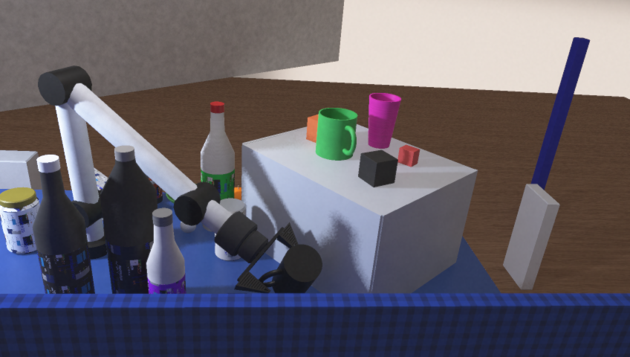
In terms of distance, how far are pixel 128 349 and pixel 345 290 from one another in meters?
0.514

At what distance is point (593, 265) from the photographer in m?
2.538

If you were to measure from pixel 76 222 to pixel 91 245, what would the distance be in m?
0.243

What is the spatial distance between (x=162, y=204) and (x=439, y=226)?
695mm

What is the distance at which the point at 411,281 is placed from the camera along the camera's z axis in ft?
3.241

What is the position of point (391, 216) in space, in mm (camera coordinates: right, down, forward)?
(129, 64, 836)

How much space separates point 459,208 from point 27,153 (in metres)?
1.487

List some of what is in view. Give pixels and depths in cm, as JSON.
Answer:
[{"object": "cube", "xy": [377, 168], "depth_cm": 89.7}, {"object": "mug", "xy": [295, 271], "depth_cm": 85.2}, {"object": "bottle", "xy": [128, 222], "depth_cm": 79.5}, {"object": "cup", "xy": [382, 118], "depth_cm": 105.6}]

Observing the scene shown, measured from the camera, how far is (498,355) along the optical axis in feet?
1.741

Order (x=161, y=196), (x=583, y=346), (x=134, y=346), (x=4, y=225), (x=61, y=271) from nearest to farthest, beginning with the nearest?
(x=134, y=346) → (x=583, y=346) → (x=61, y=271) → (x=4, y=225) → (x=161, y=196)

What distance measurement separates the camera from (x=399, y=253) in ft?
2.975

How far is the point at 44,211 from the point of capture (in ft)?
2.526

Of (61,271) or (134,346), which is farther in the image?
(61,271)

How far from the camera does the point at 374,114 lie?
105.9 centimetres

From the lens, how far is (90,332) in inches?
18.33

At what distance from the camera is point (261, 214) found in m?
1.071

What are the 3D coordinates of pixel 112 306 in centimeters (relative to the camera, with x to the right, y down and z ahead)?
(-18.7, 11.8, 45.6)

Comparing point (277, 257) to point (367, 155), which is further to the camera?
point (277, 257)
